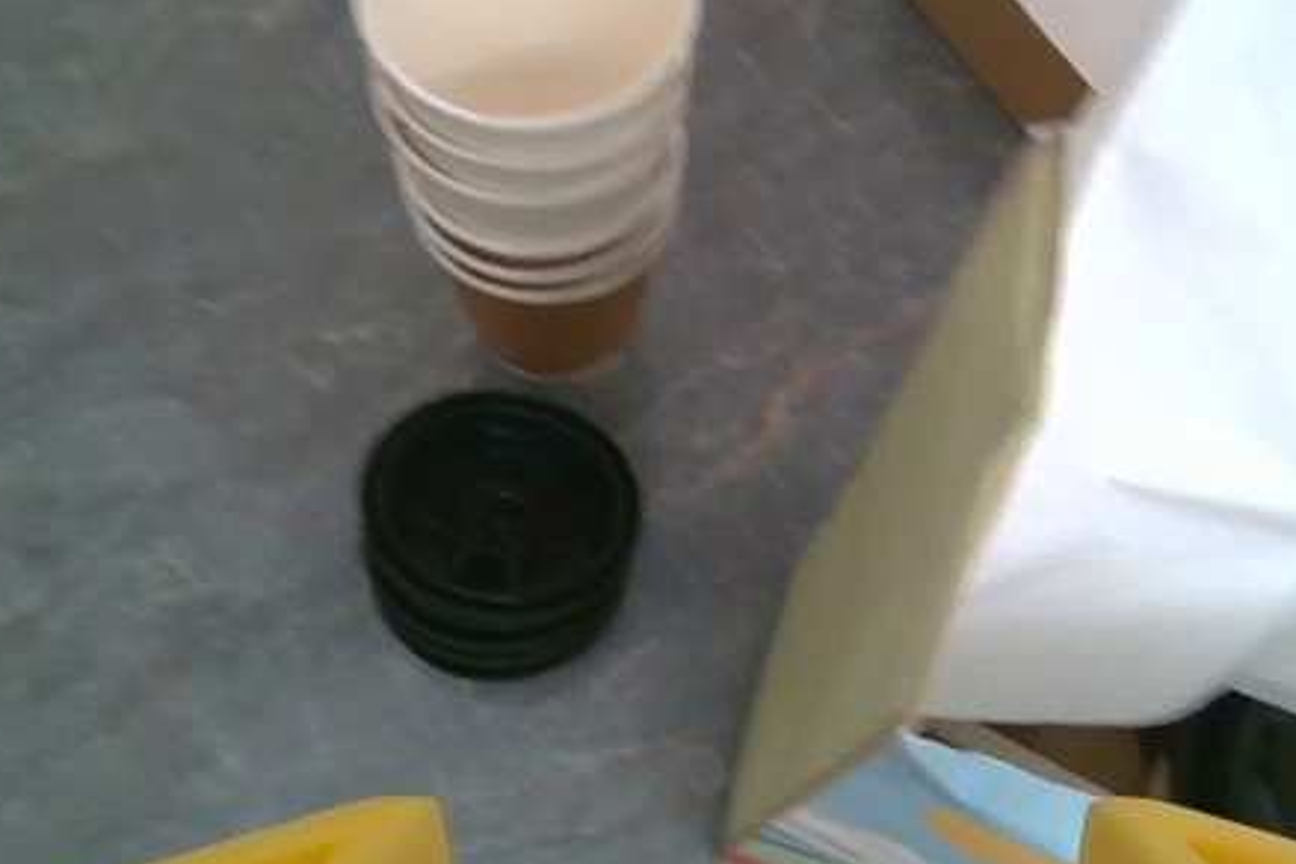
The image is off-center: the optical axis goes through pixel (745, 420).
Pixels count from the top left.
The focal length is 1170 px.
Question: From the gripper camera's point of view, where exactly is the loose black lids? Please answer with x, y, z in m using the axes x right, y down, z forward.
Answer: (-0.080, 0.037, 0.383)

